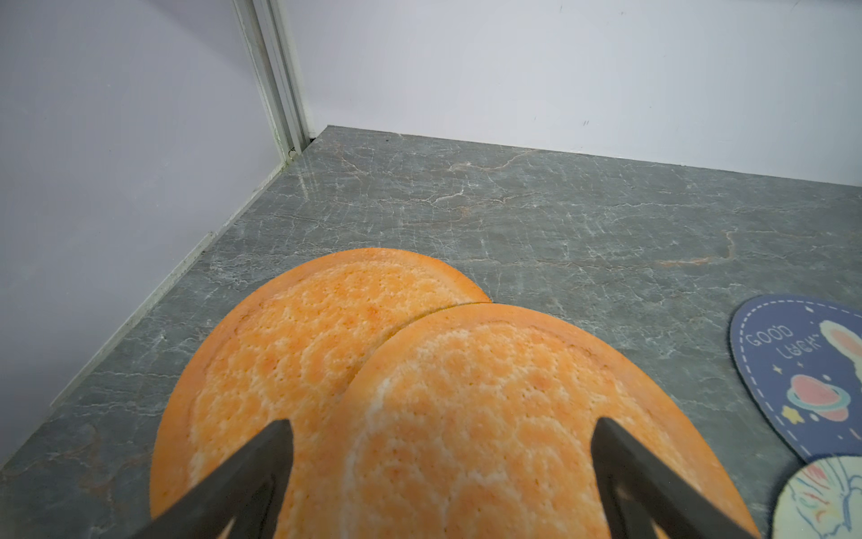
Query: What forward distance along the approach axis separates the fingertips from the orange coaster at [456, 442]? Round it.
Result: The orange coaster at [456, 442] lies ahead of the gripper tips, along the gripper axis, by 0.05 m.
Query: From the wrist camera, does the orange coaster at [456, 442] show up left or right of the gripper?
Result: Compared with the jaws, the orange coaster at [456, 442] is off to the right.
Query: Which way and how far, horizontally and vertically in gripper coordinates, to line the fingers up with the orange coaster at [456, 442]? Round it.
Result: To center the orange coaster at [456, 442] on the tool axis, the gripper moves 0.01 m to the right and 0.07 m down.
